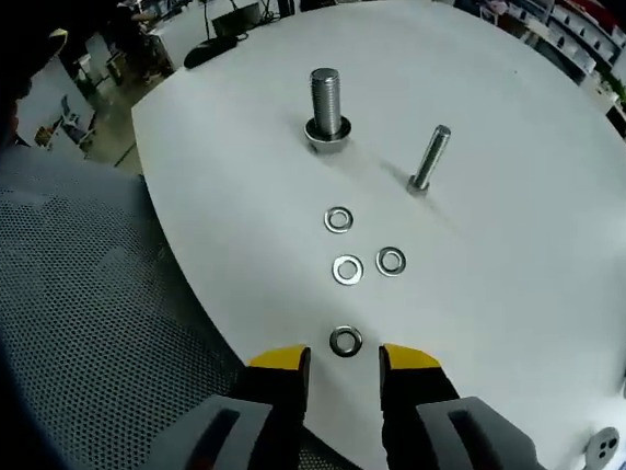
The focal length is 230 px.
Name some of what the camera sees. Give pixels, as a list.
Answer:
- white table (535,180)

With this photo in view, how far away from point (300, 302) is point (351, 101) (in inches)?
7.51

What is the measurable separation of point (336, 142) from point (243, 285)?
12.2 centimetres

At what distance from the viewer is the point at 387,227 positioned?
0.15 m

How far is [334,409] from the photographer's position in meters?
0.11

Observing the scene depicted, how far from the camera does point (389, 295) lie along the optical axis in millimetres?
132

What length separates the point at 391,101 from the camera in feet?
0.64

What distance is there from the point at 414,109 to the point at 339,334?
212 mm

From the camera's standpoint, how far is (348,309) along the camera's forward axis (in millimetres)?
133

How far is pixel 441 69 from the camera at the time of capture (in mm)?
221

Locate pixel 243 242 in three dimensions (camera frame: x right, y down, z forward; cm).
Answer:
(-4.9, 0.5, 15.8)

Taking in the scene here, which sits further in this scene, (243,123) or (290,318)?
(243,123)

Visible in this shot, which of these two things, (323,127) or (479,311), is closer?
(479,311)

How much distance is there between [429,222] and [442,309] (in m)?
0.06

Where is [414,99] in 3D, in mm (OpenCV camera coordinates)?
(102, -145, 196)

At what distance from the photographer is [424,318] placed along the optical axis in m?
0.12

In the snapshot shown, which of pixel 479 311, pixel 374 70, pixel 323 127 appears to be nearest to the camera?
pixel 479 311

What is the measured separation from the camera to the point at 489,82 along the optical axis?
0.21m
